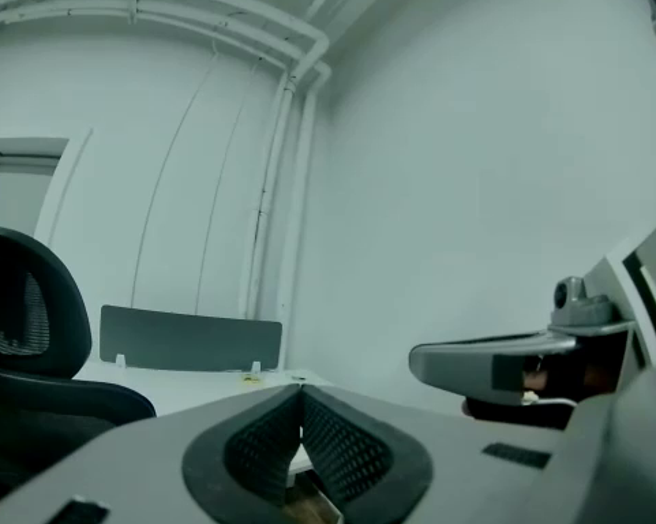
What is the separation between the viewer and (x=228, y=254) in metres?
0.952

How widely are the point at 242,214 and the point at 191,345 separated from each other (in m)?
0.683

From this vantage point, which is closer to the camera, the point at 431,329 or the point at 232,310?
the point at 431,329

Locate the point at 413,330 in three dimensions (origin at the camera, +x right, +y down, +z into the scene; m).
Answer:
(0.317, 0.243, 0.707)

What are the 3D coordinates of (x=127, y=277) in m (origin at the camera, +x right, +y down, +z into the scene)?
(-0.871, 0.043, 0.665)

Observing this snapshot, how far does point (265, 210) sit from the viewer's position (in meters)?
1.039

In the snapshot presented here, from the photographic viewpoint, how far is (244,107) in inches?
43.45

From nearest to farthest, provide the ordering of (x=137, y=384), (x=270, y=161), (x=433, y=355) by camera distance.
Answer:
(x=433, y=355) < (x=137, y=384) < (x=270, y=161)

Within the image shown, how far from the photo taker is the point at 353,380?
2.816ft

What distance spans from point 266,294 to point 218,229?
16.18 inches

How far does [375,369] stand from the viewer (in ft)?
2.581

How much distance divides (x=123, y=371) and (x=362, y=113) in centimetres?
184.5

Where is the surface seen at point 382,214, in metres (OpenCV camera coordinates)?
(0.252, -0.218, 0.953)

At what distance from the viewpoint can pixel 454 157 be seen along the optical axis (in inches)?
27.84

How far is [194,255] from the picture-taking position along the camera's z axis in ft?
2.818

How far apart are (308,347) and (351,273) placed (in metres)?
0.517

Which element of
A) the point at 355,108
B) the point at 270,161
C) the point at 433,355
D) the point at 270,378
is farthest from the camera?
the point at 355,108

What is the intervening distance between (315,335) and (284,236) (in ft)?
1.950

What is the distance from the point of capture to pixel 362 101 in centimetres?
125.6

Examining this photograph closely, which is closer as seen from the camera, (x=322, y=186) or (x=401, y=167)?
(x=401, y=167)

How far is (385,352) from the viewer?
775 millimetres

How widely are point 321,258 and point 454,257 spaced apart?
0.782 meters

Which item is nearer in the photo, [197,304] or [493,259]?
[493,259]
